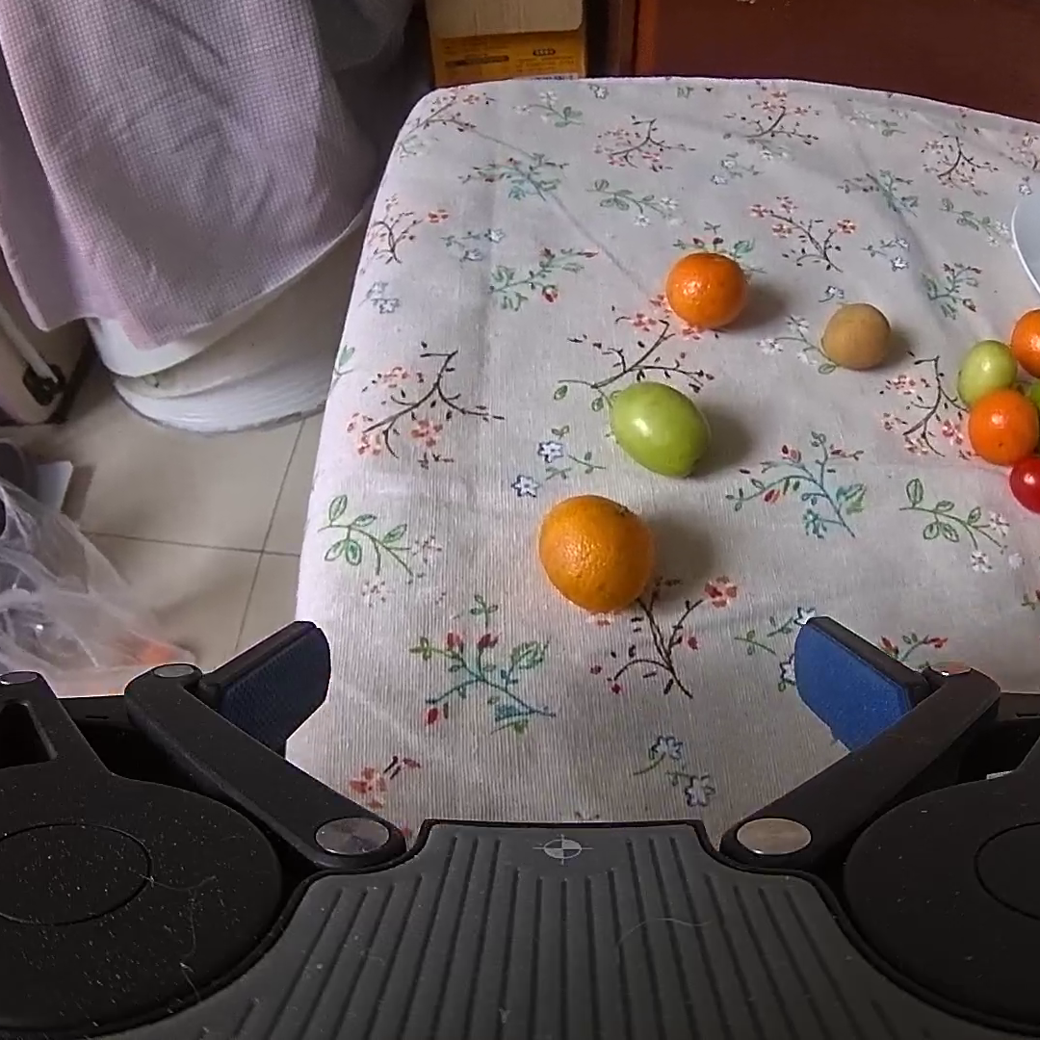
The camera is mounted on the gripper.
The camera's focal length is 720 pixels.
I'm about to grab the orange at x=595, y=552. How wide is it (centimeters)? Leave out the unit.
3.6

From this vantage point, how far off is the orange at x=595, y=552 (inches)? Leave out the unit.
7.7

